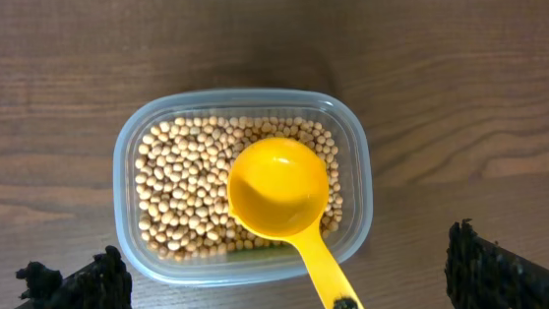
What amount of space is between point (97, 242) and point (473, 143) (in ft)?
1.144

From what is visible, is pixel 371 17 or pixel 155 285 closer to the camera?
pixel 155 285

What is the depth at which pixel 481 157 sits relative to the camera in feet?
1.017

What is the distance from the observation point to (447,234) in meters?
0.297

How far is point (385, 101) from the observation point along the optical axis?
0.298 metres

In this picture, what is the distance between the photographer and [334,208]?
0.756 ft

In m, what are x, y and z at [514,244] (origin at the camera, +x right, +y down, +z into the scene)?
(0.235, 0.088, 0.308)

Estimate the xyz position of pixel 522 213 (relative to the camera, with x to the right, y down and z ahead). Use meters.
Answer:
(0.247, 0.058, 0.312)

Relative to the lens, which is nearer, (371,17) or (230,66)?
(230,66)

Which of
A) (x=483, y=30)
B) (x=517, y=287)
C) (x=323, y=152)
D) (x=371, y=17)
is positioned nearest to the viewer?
(x=517, y=287)

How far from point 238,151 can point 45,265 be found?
0.173m

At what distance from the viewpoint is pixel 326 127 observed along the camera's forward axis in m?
0.233

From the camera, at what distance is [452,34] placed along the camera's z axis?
317 millimetres

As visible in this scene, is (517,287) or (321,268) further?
(321,268)

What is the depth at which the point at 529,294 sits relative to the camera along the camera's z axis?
64 mm

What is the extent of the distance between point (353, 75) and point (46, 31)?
0.260 m

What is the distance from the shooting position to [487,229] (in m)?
0.304

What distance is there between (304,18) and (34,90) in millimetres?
232

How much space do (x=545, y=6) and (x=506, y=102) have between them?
123mm

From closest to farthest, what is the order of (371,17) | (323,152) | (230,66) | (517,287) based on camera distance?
(517,287) < (323,152) < (230,66) < (371,17)

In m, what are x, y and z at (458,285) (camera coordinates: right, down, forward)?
(0.046, 0.033, 0.079)

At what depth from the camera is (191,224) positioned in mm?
208

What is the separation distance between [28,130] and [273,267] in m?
0.215
